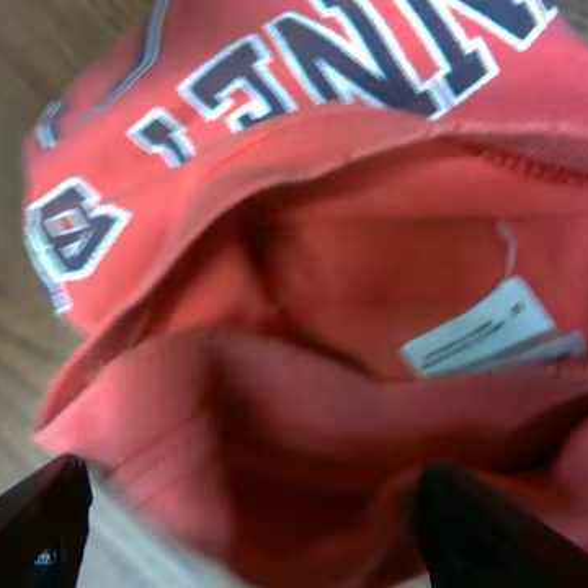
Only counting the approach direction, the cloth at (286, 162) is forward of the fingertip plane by 0.05m.
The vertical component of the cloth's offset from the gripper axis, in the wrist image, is 0.05m up.
